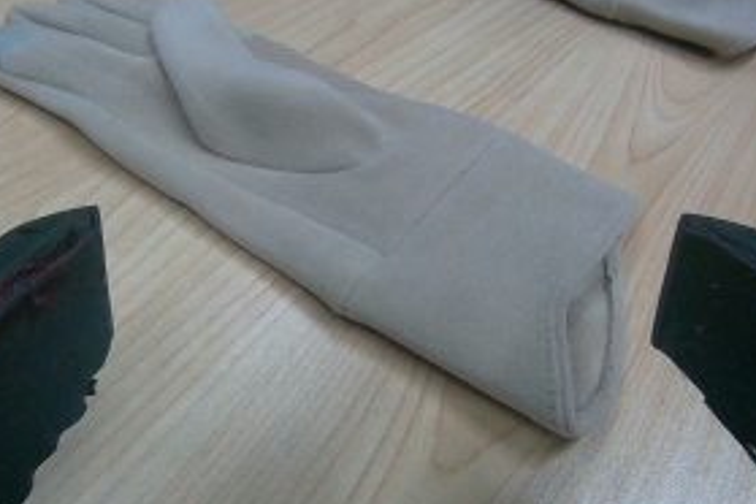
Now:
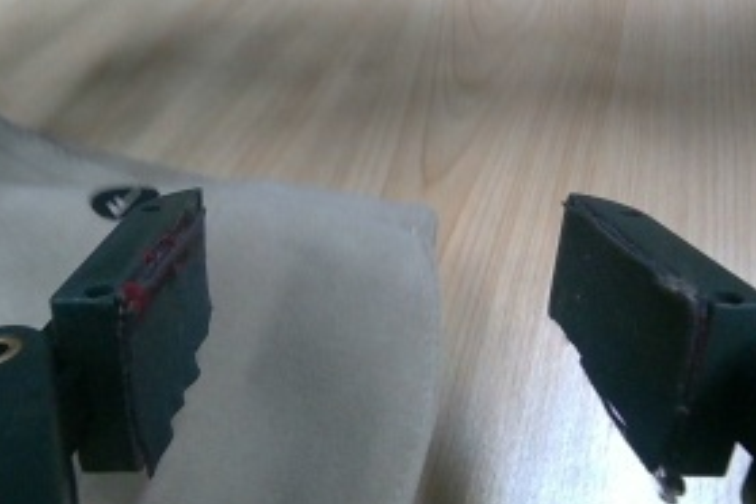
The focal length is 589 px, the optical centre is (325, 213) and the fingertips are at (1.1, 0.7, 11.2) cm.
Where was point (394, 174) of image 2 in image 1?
[603, 148]
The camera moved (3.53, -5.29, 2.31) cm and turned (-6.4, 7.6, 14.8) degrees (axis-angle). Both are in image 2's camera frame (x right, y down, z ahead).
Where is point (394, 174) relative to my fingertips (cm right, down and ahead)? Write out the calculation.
Same point in image 1: (603, 148)
Lens distortion: small
Corrected for the turn = (603, 148) rotated by (6.4, -7.6, -14.8) degrees = (486, 28)
Disparity in y = 28 - 174 = -146 px
Pixels from centre = 28 - 213 = -185 px
Depth = (focal length · move down - pixels from centre · move ahead) / disparity = (589 · (-5.29) - (-185) · 2.31) / (-146) = (-3115.81 - (-427.35)) / (-146) = -2688.46 / (-146) = 18.4 cm
Right of the camera = (x - centre x) · depth / focal length = (394 - 325) · 18.4 / 589 = 2.2 cm
Down from the camera = (y - centre y) · depth / focal length = (174 - 213) · 18.4 / 589 = -1.2 cm
Offset = (right, down, depth) - fingertips = (2.2, -1.2, 18.4) - (1.1, 0.7, 11.2) = (1.1, -1.9, 7.2) cm
Between the fingers? no
